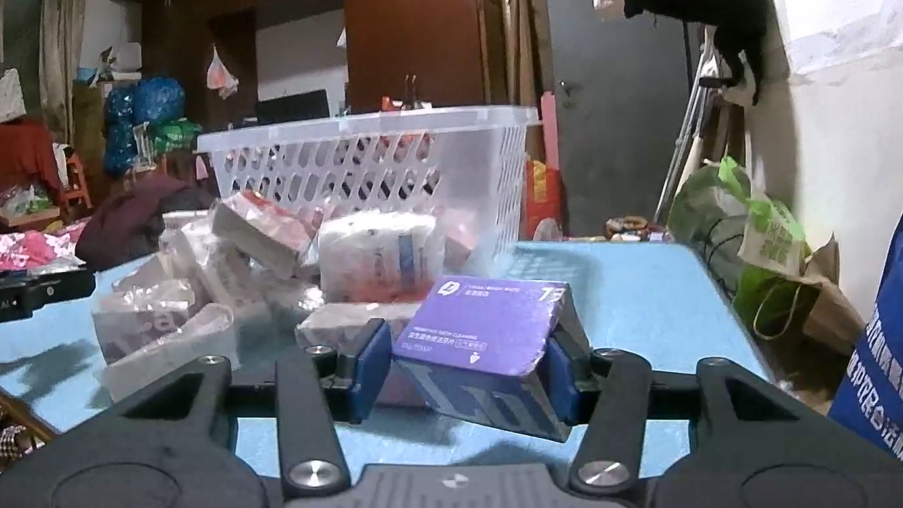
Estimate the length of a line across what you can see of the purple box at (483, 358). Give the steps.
Physical size ≈ 4.3 cm
Edges: (479, 422), (488, 279)
Size in the image = sqrt((488 - 479)^2 + (422 - 279)^2) = 143 px
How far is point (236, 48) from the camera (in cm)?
312.9
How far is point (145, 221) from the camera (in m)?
1.116
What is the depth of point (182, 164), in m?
2.855
